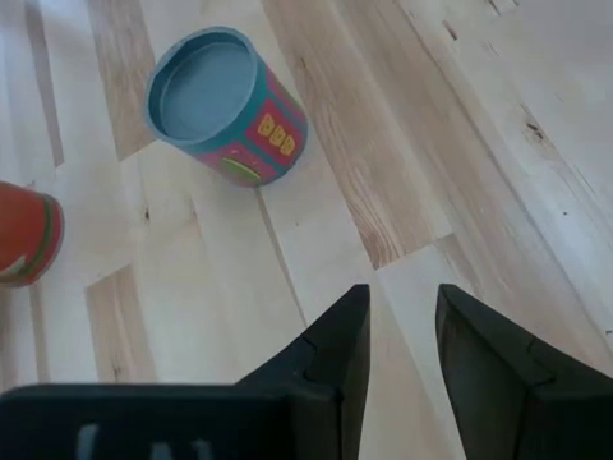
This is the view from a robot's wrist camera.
Question: Would the orange can @ (7, 217) have to shift left in the image to move horizontally toward the small can @ (222, 110)?
Answer: No.

Question: If the picture were mirrored vertically, on which side of the orange can @ (7, 217) would the small can @ (222, 110) show up, left or right?
Answer: Right.

